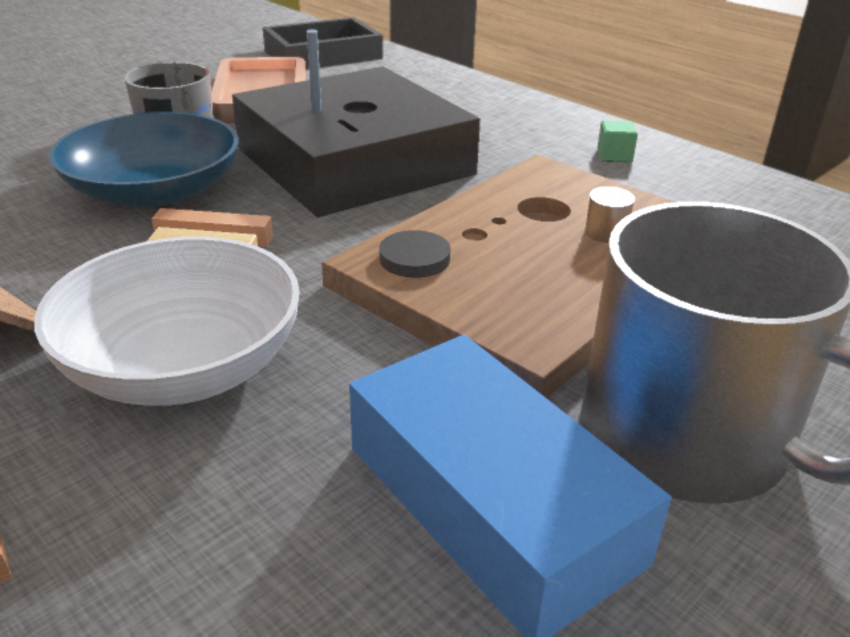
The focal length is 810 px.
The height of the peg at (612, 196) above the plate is 23 mm.
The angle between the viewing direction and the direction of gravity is 55°.
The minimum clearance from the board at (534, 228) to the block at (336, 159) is 30 mm.
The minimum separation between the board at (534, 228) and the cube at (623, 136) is 52 mm.
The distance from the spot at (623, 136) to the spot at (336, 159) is 217 mm.
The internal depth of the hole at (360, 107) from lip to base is 5 mm.
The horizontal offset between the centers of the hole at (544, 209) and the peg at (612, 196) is 44 mm.
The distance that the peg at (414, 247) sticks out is 7 mm.
